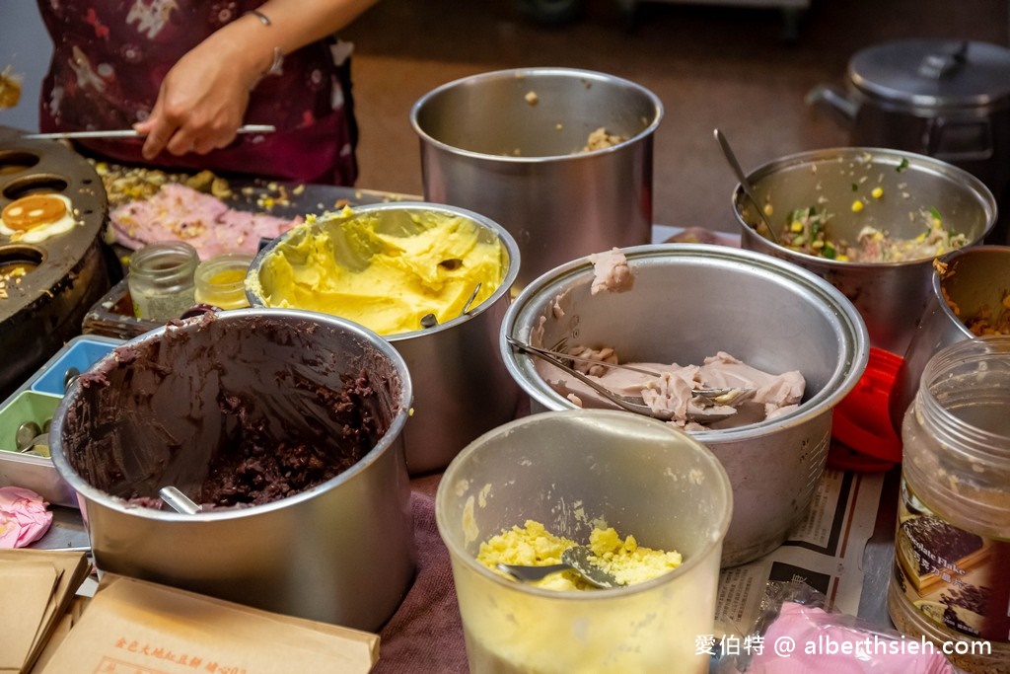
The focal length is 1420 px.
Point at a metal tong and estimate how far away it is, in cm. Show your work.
Location: (618, 397)
Edges: (505, 338), (723, 419)
Size in pixels = √((723 - 505)² + (419 - 338)²) = 233 px
Actual size ≈ 15.6 cm
Distance from the camera = focal length · actual size / size in pixels = 1420 · 15.6 / 233 = 95.1 cm
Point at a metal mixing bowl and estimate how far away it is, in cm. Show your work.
Location: (699, 329)
Edges: (556, 267), (829, 428)
Size in pixels = √((829 - 556)² + (428 - 267)²) = 317 px
Actual size ≈ 22.5 cm
Distance from the camera = focal length · actual size / size in pixels = 1420 · 22.5 / 317 = 100.8 cm
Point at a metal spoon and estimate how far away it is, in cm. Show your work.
Location: (566, 563)
Edges: (496, 564), (623, 583)
Size in pixels = √((623 - 496)² + (583 - 564)²) = 128 px
Actual size ≈ 7.6 cm
Distance from the camera = focal length · actual size / size in pixels = 1420 · 7.6 / 128 = 84.3 cm
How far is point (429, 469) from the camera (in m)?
1.035
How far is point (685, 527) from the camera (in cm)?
84.3
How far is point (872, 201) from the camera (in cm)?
119.7
